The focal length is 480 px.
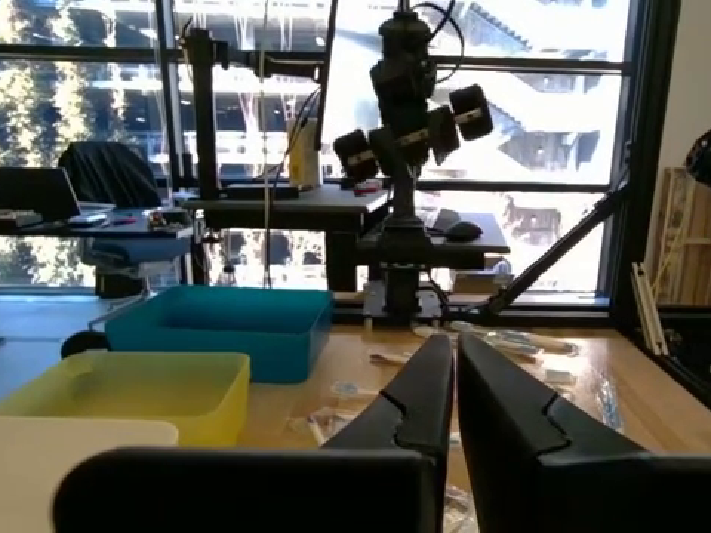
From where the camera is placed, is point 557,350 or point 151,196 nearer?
point 557,350

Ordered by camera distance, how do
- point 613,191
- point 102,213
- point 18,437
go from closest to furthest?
point 18,437, point 613,191, point 102,213

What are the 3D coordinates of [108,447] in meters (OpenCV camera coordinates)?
(-0.178, 0.132, 0.365)

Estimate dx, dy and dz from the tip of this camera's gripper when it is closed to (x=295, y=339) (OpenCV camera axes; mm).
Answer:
(-90, 66, 462)

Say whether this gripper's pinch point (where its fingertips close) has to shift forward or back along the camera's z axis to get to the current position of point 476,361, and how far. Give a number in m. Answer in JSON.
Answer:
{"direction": "back", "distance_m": 0.021}

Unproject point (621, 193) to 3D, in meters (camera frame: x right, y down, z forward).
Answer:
(0.404, -0.112, 0.689)

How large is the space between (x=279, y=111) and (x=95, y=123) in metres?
1.206

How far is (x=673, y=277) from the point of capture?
3.143m

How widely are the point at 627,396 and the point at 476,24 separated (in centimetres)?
279.0

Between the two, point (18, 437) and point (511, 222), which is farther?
point (511, 222)

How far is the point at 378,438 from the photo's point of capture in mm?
60

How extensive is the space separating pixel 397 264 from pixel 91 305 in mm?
3271

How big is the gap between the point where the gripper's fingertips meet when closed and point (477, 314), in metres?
0.696

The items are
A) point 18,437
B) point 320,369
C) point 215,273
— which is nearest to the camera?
point 18,437

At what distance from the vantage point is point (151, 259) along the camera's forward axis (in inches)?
112.22

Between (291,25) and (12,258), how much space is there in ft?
8.146

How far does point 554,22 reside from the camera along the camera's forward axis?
2751mm

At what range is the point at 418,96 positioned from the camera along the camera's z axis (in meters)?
0.568

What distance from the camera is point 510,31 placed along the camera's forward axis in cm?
278.9

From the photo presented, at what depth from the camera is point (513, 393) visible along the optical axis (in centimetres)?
7.3

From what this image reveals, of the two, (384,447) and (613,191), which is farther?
(613,191)

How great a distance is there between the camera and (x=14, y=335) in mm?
2953

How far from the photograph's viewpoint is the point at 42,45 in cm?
307.3

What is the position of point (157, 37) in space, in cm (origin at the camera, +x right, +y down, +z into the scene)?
(-117.9, -137.5, 301.2)

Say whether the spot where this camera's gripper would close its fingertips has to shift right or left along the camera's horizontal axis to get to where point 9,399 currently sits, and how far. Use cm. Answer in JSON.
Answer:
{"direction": "left", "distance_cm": 31.4}

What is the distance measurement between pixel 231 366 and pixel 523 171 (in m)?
2.867

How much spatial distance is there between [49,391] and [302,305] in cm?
34.3
